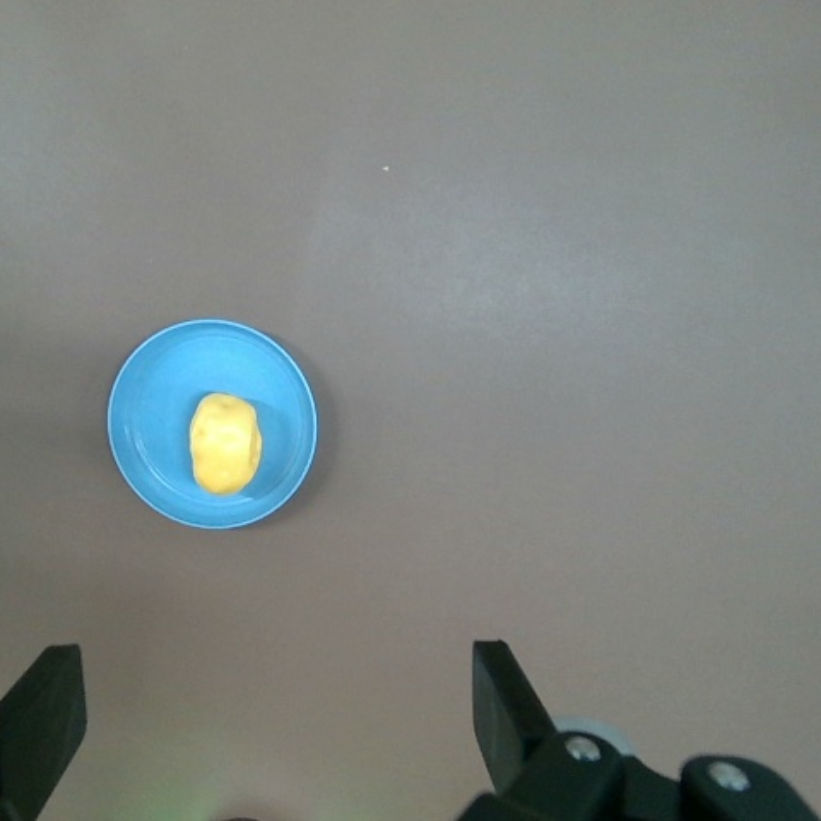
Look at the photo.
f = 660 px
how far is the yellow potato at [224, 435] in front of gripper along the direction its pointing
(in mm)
about 424 millimetres
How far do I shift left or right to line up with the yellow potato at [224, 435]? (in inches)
left 2.8 inches
